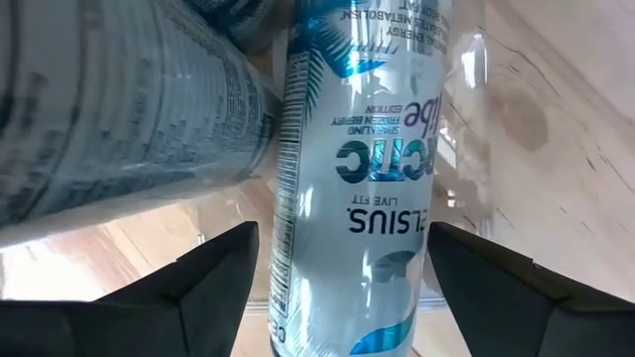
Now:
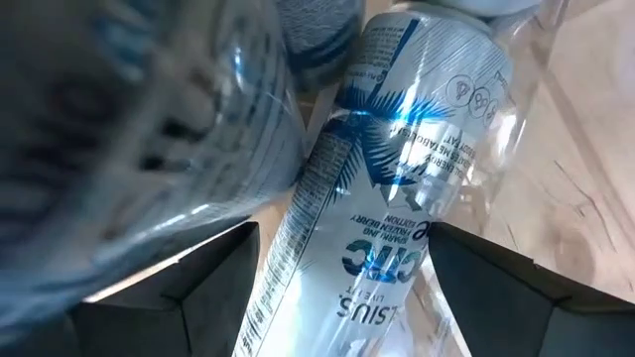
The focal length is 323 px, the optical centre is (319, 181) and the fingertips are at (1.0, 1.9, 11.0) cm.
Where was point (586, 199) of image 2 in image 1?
[515, 54]
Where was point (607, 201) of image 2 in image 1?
[537, 49]
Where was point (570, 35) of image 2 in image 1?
out of view
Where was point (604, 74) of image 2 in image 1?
out of view
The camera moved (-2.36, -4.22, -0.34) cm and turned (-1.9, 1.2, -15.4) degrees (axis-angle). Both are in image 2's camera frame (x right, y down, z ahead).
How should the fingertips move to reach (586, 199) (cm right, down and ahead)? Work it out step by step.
In image 1: (515, 54)
Lens distortion: small
Corrected for the turn = (515, 54) rotated by (1.9, -1.2, 15.4) degrees = (536, 99)
Disparity in y = 99 - 199 = -100 px
Pixels from centre = 99 - 181 = -82 px
Depth = (focal length × move down - pixels from centre × move ahead) / disparity = (323 × (-4.22) - (-82) × (-0.34)) / (-100) = (-1363.06 - 27.88) / (-100) = -1390.94 / (-100) = 13.9 cm
Right of the camera ≈ 11.7 cm
Down from the camera ≈ 0.8 cm
Offset = (right, down, depth) - fingertips = (11.7, 0.8, 13.9) - (1.0, 1.9, 11.0) = (10.7, -1.1, 2.9) cm
Between the fingers? no
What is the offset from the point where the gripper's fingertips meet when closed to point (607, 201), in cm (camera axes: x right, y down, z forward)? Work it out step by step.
In image 1: (537, 49)
Lens distortion: small
Corrected for the turn = (537, 49) rotated by (1.9, -1.2, 15.4) degrees = (558, 100)
Disparity in y = 100 - 201 = -101 px
Pixels from centre = 100 - 181 = -81 px
Depth = (focal length × move down - pixels from centre × move ahead) / disparity = (323 × (-4.22) - (-81) × (-0.34)) / (-101) = (-1363.06 - 27.54) / (-101) = -1390.6 / (-101) = 13.8 cm
Right of the camera ≈ 12.5 cm
Down from the camera ≈ 0.9 cm
Offset = (right, down, depth) - fingertips = (12.5, 0.9, 13.8) - (1.0, 1.9, 11.0) = (11.5, -1.0, 2.8) cm
Between the fingers? no
